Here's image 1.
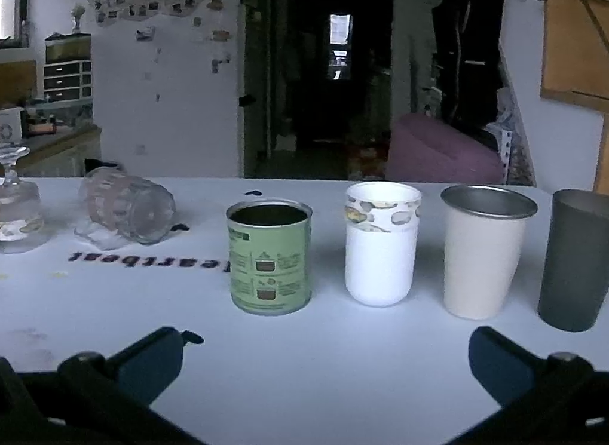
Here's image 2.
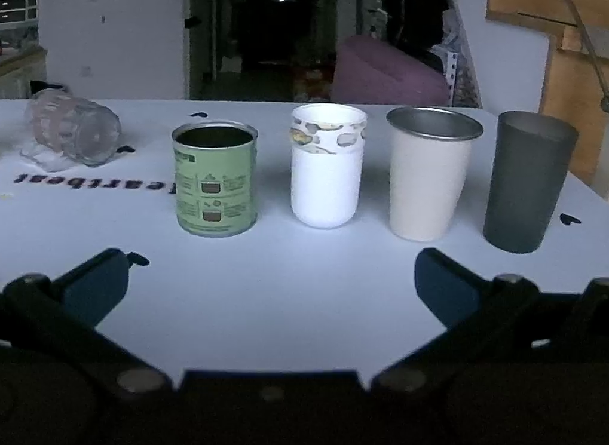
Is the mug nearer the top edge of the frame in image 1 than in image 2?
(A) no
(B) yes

A

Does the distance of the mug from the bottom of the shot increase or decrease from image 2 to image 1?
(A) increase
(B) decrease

B

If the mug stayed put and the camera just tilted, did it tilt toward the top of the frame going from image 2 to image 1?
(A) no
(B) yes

B

